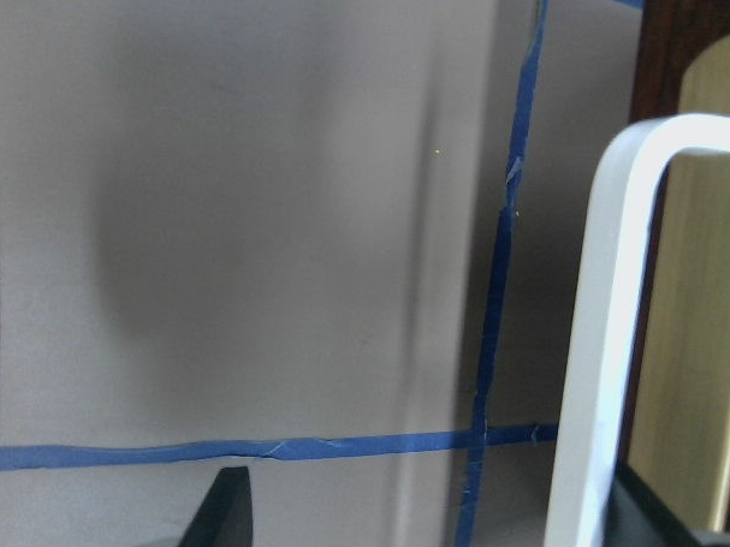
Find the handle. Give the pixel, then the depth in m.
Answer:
[605, 348], 0.131 m

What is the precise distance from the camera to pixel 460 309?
28.8cm

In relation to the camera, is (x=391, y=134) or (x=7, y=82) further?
(x=391, y=134)

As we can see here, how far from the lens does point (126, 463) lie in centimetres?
24.1

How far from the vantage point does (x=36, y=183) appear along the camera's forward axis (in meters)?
0.214

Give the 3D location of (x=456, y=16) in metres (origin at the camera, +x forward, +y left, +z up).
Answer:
(0.266, -0.044, 0.123)

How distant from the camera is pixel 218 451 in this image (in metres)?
0.254

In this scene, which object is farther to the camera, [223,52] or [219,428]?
[219,428]

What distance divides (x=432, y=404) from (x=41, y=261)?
191mm

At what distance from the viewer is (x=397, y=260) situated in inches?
10.71

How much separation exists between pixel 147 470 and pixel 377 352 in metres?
0.115

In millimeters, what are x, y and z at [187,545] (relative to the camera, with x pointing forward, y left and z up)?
(111, 35, -54)

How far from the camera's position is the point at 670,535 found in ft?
0.357

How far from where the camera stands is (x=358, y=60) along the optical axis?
25.2 cm

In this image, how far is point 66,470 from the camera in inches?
9.16

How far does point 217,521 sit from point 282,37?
0.195 meters

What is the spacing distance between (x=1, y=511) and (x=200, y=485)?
0.077m

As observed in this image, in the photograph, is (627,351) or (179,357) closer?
(627,351)
